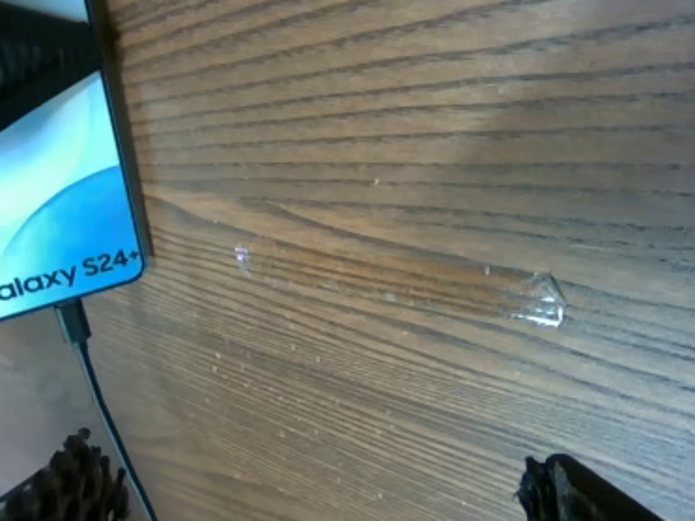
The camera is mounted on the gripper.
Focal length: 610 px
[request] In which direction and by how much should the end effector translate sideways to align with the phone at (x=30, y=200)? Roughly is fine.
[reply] 13 centimetres to the left.
